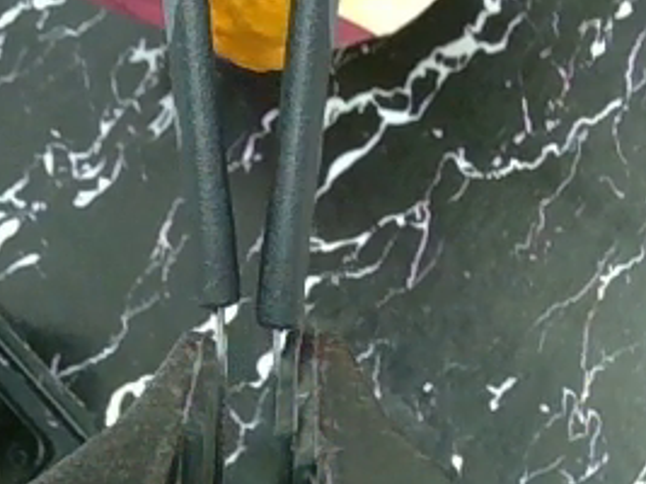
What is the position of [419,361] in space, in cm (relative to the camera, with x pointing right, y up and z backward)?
(4.2, -5.2, -46.0)

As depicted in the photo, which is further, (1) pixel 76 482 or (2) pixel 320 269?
(2) pixel 320 269

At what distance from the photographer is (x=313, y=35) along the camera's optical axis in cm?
12.6

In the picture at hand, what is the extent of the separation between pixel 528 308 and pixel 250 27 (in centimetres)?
32.6

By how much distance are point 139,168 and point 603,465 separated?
268 mm

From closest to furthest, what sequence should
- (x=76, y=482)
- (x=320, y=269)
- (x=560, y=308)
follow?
(x=76, y=482) < (x=560, y=308) < (x=320, y=269)

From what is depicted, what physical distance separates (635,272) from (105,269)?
0.254m

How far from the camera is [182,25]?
0.121 m

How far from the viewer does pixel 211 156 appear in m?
0.125

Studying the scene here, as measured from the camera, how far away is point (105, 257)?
1.727 feet

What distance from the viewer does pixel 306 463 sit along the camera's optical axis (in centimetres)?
9.5

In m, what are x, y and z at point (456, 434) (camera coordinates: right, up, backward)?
(0.056, -0.081, -0.445)

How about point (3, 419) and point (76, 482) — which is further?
point (3, 419)

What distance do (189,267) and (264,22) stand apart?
0.371 meters

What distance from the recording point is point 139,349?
1.656ft

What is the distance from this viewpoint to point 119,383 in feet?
1.649

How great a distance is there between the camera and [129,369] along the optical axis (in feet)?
1.652

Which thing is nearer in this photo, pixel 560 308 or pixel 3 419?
pixel 560 308

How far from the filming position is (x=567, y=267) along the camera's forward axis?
45.2 centimetres

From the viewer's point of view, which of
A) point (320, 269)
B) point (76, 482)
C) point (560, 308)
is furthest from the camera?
point (320, 269)

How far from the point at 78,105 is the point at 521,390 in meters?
0.280

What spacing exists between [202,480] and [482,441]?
0.355 m

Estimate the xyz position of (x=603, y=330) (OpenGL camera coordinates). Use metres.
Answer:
(0.117, -0.037, -0.439)
